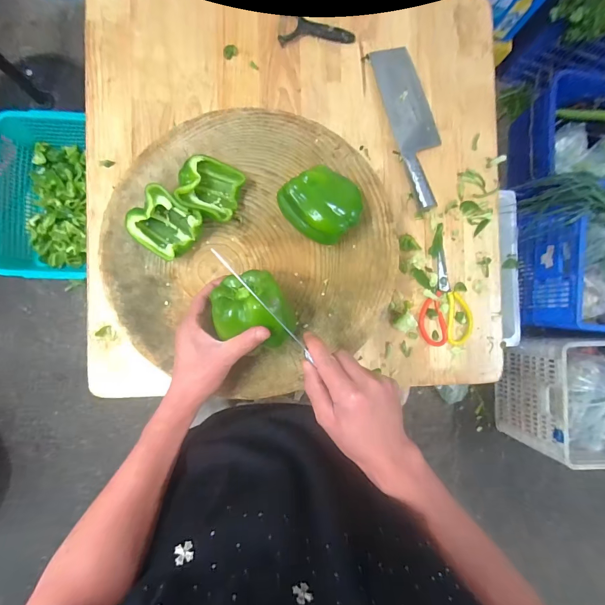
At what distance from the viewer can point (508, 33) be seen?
3.825 ft

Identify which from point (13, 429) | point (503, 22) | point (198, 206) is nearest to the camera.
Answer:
point (198, 206)

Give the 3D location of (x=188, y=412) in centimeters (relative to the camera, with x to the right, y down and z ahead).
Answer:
(-12.8, 12.4, 38.1)

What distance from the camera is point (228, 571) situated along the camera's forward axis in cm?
24.5

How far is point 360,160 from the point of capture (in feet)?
1.64

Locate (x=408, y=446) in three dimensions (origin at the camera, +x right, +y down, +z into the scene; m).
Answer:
(0.109, 0.148, 0.344)

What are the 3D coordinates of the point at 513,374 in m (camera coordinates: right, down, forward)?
(0.809, 0.277, 1.282)

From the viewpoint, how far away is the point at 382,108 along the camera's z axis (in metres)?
0.66

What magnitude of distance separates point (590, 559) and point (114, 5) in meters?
2.36

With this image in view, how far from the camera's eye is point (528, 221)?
121.2 centimetres

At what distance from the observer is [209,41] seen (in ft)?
2.13

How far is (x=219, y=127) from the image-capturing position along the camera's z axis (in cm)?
49.2

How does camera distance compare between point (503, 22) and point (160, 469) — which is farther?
point (503, 22)

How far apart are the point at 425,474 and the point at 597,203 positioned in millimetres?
1292

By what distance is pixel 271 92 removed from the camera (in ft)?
2.14

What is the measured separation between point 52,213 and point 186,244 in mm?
641

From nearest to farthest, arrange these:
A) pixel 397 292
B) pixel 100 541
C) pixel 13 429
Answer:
pixel 100 541 → pixel 397 292 → pixel 13 429

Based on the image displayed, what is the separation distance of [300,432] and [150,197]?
1.135 feet

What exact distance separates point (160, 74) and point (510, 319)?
1.25 m

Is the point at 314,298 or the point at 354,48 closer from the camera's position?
the point at 314,298

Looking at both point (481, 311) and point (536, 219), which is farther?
point (536, 219)

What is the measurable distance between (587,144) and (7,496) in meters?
2.50

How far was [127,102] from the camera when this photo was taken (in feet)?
2.07
